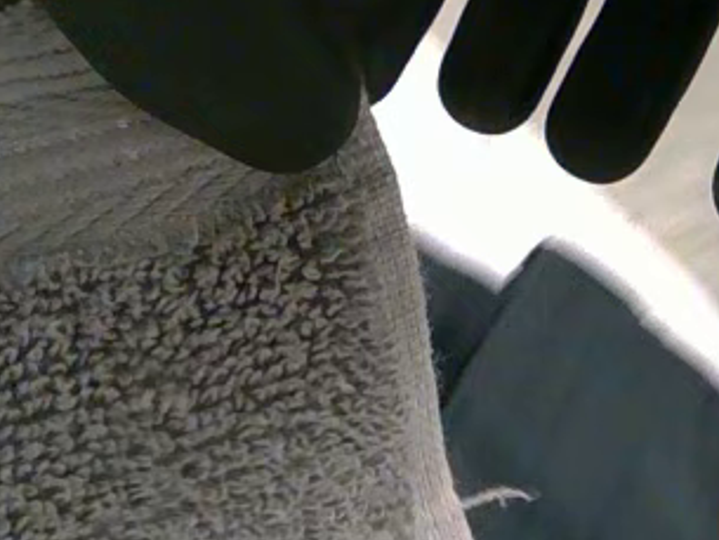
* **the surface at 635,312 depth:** 361 mm
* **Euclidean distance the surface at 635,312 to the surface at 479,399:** 111 mm
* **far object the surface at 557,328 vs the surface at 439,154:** the surface at 439,154
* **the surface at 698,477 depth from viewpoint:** 324 mm
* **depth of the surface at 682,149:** 582 mm
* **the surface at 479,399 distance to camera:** 280 mm
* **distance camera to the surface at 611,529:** 271 mm
